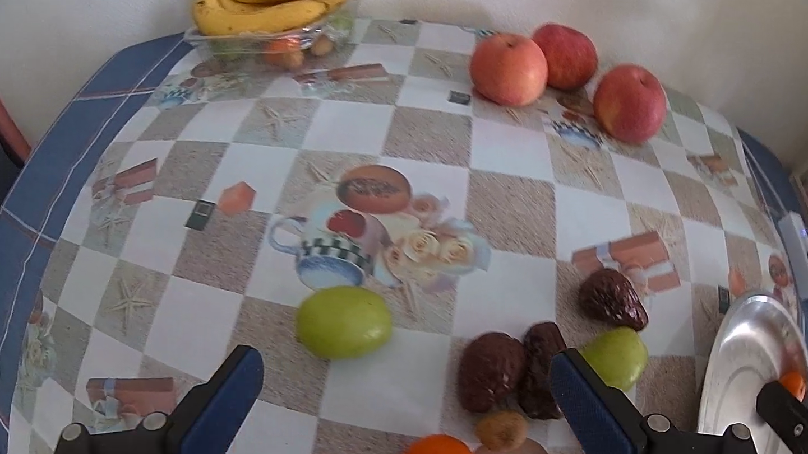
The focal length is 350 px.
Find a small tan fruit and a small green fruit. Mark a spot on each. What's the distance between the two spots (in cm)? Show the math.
Small tan fruit: at (502, 430), depth ≈ 15.3 cm
Small green fruit: at (340, 321), depth ≈ 16.6 cm
Difference across the image ≈ 9.9 cm
Depth difference = 16.6 - 15.3 = 1.3 cm
Total distance = sqrt(difference across the image^2 + depth difference^2) = sqrt(9.9^2 + 1.3^2) = 10.0 cm
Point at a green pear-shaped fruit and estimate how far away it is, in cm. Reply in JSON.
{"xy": [617, 354], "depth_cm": 16.0}
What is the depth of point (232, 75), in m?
0.323
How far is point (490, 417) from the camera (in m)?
0.159
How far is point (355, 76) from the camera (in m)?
0.311
